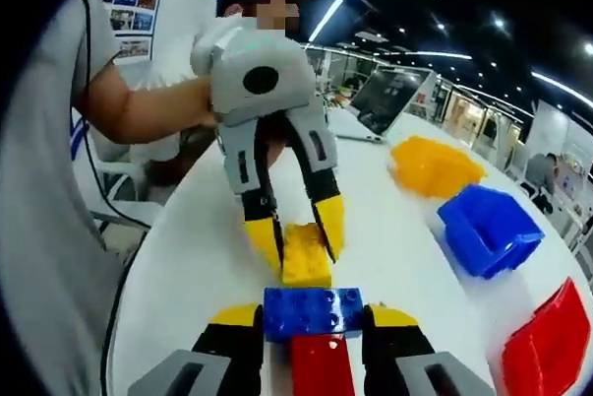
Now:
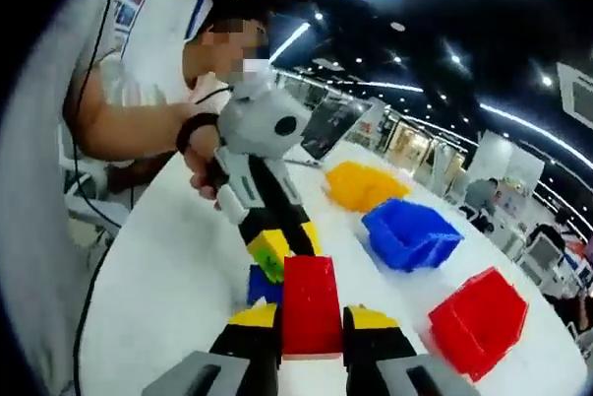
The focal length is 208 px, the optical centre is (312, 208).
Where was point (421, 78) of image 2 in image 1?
[468, 45]
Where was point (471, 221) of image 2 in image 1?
[533, 200]
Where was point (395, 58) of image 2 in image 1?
[438, 25]
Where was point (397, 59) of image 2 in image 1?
[440, 26]
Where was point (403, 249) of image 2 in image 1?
[488, 254]
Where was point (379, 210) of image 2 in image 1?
[458, 200]
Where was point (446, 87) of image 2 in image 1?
[495, 54]
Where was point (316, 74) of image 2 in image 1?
[360, 47]
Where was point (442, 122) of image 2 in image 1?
[494, 91]
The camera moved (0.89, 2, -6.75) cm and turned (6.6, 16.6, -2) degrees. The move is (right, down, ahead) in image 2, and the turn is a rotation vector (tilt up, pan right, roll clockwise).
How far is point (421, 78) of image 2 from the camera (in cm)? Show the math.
Match in image 1: (468, 45)
Lens distortion: too large to triangulate
Depth by eye ≈ 329.9 cm
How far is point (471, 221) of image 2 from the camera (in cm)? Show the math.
Match in image 1: (533, 200)
Lens distortion: too large to triangulate
Depth by eye ≈ 215.9 cm
